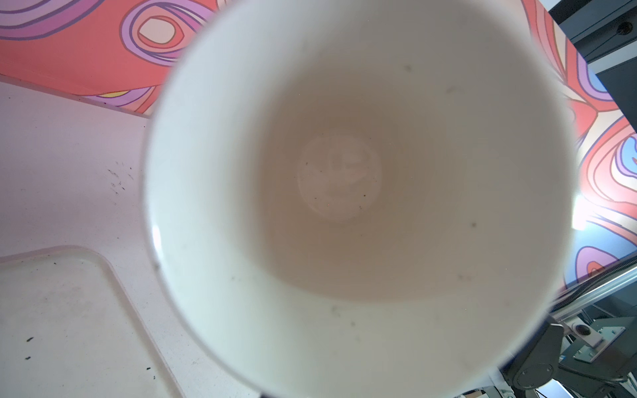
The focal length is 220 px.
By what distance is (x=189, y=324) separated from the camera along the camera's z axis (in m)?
0.054

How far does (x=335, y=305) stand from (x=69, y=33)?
1.877ft

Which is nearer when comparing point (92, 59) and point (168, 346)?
point (168, 346)

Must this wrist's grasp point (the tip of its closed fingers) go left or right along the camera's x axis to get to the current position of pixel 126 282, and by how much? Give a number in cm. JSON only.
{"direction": "left", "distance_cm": 26.6}

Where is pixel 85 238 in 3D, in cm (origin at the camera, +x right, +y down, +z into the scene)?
(-31.3, 5.4, 29.6)

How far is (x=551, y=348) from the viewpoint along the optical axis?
0.285 meters

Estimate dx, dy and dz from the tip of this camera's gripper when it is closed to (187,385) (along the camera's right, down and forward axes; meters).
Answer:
(-0.177, 0.186, 0.202)

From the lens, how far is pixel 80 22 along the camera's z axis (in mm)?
360

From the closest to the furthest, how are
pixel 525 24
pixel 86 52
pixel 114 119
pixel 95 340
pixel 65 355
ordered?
1. pixel 65 355
2. pixel 95 340
3. pixel 86 52
4. pixel 114 119
5. pixel 525 24

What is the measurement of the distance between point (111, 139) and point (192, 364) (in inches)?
15.90

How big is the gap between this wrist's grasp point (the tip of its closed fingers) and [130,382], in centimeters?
30.4

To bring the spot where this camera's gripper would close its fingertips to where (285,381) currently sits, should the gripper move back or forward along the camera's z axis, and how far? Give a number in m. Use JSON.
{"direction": "back", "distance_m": 0.036}

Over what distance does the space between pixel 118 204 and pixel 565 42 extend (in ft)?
3.348

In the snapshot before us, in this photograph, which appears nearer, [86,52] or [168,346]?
[168,346]

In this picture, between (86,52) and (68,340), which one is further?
(86,52)

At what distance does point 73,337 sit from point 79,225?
136 millimetres

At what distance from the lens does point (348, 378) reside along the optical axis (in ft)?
0.198

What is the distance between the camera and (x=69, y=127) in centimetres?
36.7

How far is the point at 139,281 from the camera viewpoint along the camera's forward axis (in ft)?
1.052

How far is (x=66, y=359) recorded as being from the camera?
0.731 ft

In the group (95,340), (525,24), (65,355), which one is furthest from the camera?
(525,24)

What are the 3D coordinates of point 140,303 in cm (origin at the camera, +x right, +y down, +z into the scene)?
(-24.7, 13.8, 30.5)

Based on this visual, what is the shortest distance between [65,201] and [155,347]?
22.0cm

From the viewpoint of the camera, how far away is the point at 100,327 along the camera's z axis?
0.840 feet

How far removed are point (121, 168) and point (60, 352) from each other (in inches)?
11.12

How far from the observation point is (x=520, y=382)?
0.304 m

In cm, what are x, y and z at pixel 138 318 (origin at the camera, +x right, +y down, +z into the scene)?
(-23.4, 14.8, 28.6)
